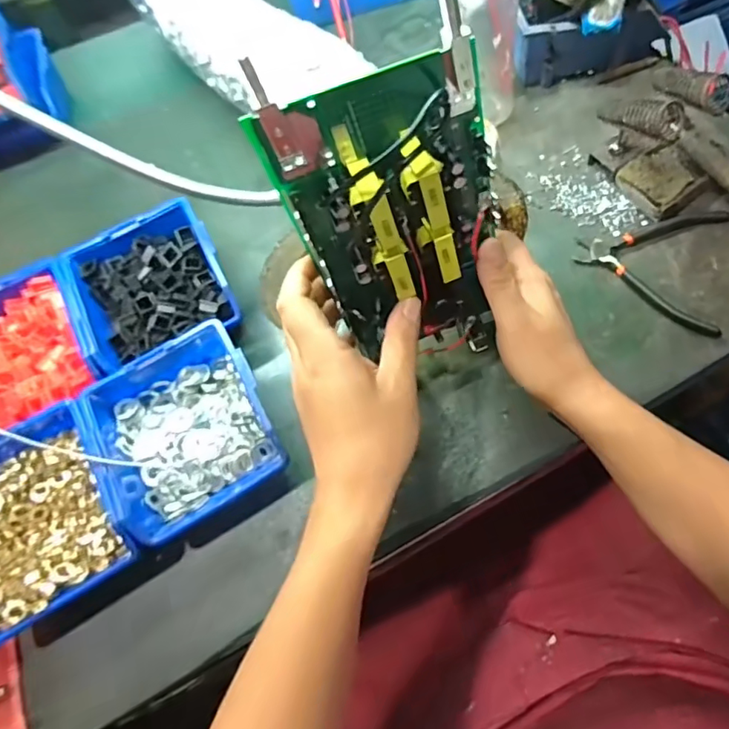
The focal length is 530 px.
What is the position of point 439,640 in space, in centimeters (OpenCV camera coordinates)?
(9.1, 30.0, 60.2)

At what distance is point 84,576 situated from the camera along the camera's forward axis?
17.13 inches

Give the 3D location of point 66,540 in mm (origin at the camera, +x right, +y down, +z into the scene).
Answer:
(-215, 129, 459)

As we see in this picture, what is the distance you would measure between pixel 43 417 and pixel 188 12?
44.8 centimetres

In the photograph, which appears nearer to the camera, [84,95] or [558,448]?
[558,448]

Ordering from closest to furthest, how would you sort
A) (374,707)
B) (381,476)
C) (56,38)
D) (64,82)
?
1. (381,476)
2. (374,707)
3. (64,82)
4. (56,38)

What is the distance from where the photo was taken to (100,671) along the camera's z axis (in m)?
0.45

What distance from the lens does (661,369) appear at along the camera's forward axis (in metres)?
0.43

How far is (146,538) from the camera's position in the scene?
426 millimetres

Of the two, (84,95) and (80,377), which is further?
(84,95)

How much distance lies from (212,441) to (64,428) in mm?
116

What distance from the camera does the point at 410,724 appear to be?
57.3cm

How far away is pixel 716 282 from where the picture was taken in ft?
1.46

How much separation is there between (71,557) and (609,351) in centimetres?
45.6

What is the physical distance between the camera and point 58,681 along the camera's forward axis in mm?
451

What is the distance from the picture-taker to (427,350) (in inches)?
19.01

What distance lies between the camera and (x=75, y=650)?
455 mm

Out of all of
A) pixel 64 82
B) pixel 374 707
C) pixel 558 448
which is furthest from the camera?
pixel 64 82

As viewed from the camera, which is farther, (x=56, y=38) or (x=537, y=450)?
(x=56, y=38)

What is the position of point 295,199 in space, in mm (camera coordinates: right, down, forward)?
(-36, -97, 314)

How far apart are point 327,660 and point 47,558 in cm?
24.8

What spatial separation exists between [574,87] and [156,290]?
489 mm

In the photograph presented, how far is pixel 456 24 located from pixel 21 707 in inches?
21.29
